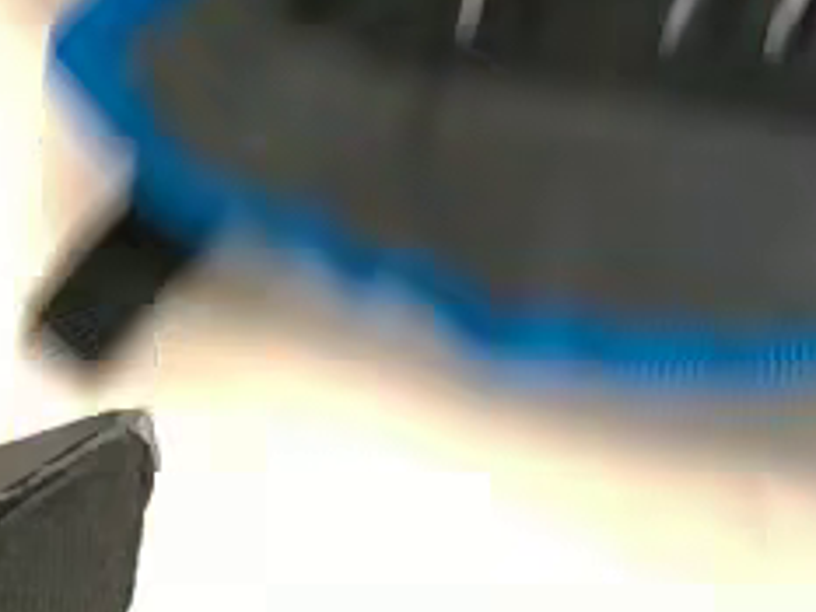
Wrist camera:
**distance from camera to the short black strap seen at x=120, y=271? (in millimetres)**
213

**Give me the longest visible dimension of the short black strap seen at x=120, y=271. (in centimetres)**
2.4

